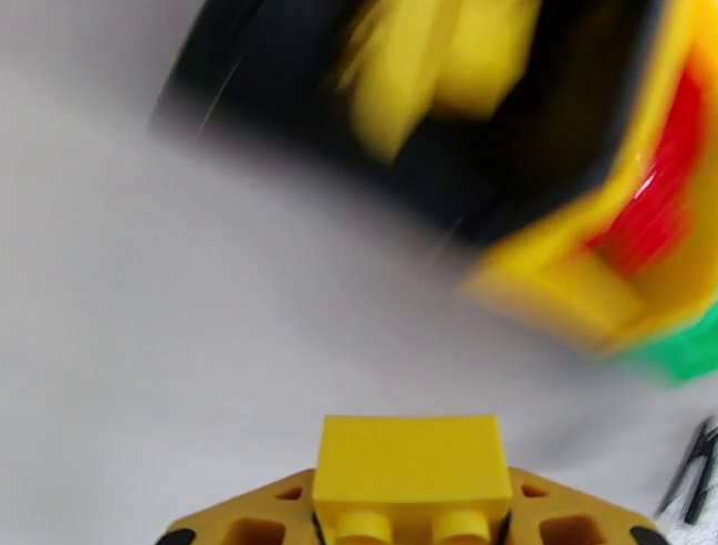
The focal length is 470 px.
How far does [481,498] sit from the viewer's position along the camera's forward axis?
61 millimetres

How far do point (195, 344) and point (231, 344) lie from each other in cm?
1.4

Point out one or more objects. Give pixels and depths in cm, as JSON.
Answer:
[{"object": "yellow brick", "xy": [413, 465], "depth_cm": 6.7}]

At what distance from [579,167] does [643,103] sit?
35mm

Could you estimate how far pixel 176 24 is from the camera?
0.438 ft

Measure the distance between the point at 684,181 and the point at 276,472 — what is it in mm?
260

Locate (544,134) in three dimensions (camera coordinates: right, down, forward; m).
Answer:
(0.063, -0.047, 0.144)

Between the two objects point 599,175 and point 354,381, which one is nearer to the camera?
point 599,175

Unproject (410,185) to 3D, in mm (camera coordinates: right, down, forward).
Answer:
(15, -26, 137)

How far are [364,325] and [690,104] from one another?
0.20 metres

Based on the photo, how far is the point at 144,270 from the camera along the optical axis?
0.498ft

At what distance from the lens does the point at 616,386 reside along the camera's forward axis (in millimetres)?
294

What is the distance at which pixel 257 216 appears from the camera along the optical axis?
0.539ft

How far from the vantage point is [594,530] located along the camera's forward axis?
0.194 ft

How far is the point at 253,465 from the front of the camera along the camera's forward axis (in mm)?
188

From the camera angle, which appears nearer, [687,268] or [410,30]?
[410,30]

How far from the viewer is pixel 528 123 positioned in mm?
154

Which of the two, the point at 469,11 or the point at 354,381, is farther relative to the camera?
the point at 354,381
